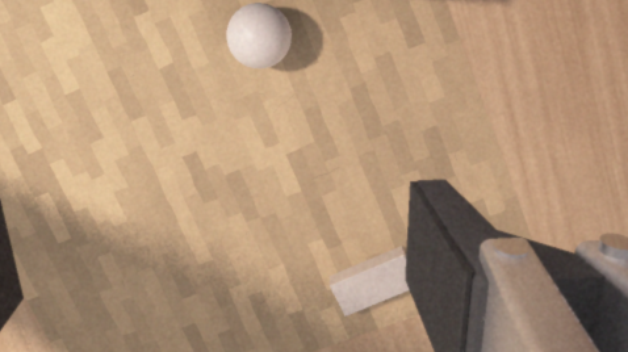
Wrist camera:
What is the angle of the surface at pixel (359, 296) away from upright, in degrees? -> 90
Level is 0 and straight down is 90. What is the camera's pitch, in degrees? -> 75
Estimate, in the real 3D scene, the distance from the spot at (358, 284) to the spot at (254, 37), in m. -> 0.191
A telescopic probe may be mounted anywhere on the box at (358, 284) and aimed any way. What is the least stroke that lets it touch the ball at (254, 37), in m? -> 0.161
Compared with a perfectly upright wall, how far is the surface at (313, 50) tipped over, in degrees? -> 90
